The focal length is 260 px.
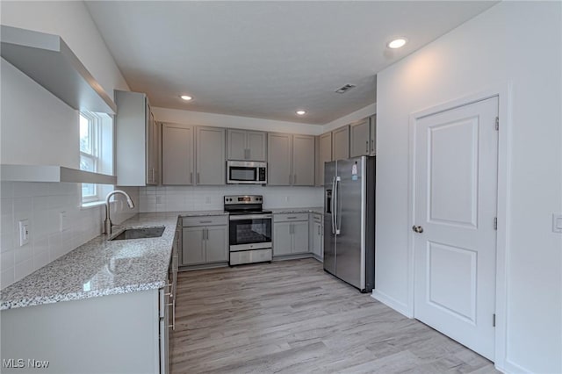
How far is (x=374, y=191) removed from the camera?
10.3 feet

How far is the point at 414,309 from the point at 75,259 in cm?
281

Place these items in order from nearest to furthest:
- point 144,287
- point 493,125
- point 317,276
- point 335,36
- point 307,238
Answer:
point 144,287 → point 493,125 → point 335,36 → point 317,276 → point 307,238

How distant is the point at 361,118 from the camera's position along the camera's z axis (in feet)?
13.0

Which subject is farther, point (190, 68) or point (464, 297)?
point (190, 68)

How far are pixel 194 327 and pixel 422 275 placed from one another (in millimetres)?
2178

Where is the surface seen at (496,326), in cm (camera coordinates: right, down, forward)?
(154, 100, 185)

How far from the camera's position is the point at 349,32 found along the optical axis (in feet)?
7.00

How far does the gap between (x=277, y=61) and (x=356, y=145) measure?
1.81 metres

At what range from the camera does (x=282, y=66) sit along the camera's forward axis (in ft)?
8.98

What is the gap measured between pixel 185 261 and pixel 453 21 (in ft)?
13.5

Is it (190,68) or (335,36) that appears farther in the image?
(190,68)

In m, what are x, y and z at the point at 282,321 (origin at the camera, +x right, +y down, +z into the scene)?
(0.01, 1.30, 2.49)

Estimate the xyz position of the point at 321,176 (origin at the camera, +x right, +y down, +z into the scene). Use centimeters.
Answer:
(79, -21, 497)

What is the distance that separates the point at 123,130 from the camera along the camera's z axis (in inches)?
104

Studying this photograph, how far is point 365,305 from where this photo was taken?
2.83 m

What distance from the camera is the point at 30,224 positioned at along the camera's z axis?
4.26ft

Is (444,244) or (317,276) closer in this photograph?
(444,244)

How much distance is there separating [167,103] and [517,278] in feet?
14.7

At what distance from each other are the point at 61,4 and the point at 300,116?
3.60 meters

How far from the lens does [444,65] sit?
7.26 feet

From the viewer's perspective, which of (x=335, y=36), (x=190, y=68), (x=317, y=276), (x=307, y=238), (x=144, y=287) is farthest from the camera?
(x=307, y=238)

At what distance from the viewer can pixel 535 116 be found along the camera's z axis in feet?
5.40
